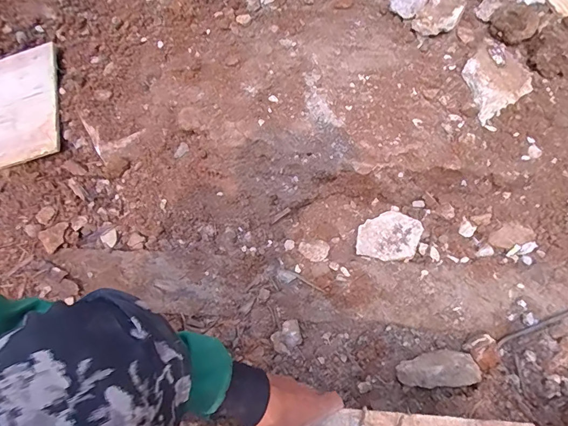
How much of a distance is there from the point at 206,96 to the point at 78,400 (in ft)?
2.472

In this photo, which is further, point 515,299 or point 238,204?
point 238,204

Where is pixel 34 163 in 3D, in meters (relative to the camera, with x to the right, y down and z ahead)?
(-0.596, -0.119, 0.935)

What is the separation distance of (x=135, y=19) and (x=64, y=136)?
1.080 feet

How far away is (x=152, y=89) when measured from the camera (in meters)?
0.904

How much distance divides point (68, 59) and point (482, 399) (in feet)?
3.790

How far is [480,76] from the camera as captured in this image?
0.767 m

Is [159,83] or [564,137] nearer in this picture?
[564,137]

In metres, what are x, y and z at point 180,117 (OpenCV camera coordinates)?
(-0.228, -0.210, 0.868)

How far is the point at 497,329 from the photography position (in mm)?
692

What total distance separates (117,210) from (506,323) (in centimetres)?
83.9

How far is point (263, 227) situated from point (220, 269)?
0.128m

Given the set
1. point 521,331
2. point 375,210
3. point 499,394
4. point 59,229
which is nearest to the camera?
point 499,394

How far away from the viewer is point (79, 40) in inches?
39.75

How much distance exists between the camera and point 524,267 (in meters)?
0.741

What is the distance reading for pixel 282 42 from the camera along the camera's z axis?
34.83 inches

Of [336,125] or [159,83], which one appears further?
[159,83]

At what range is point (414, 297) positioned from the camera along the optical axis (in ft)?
2.427

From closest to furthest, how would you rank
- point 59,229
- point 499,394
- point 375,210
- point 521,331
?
1. point 499,394
2. point 521,331
3. point 375,210
4. point 59,229

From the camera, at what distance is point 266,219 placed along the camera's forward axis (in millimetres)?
846

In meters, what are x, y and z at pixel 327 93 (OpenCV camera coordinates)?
(0.091, -0.247, 0.811)

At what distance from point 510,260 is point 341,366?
381 mm

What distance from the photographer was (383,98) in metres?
0.797
